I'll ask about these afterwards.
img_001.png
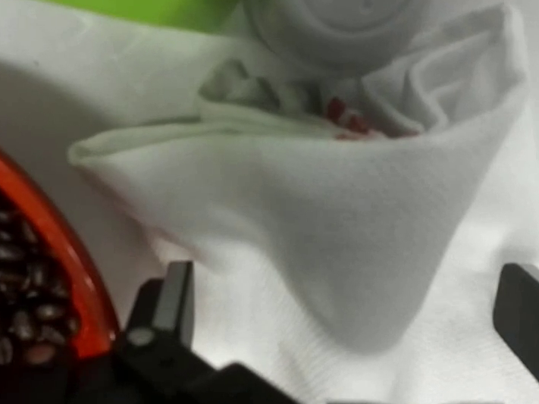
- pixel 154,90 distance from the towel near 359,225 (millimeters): 76
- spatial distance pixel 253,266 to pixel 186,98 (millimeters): 56
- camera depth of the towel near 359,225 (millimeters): 149
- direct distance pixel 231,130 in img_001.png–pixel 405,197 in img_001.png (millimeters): 49
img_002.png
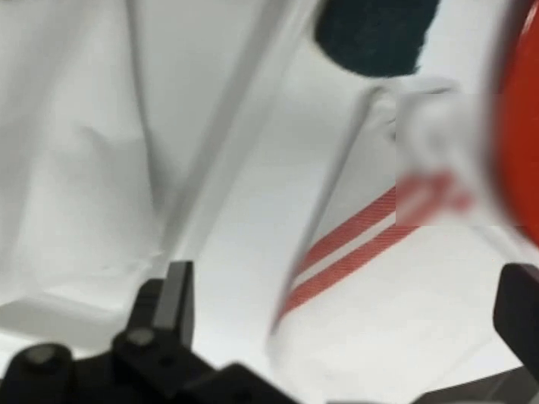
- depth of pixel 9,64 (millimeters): 226
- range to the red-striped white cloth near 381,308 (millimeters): 299
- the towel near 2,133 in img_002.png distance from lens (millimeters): 233
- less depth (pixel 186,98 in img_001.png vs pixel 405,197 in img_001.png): pixel 405,197 in img_001.png
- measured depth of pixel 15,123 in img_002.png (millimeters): 235
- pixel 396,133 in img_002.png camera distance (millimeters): 279
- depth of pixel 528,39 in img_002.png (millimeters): 270
